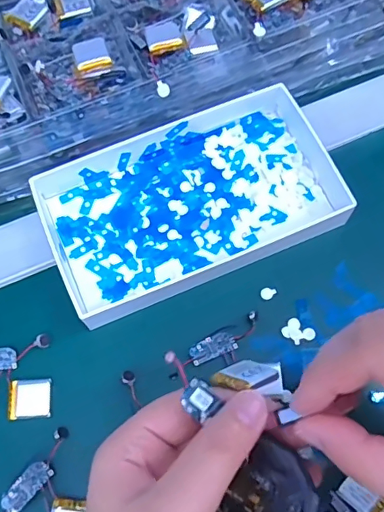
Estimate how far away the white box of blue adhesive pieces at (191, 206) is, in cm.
31.8
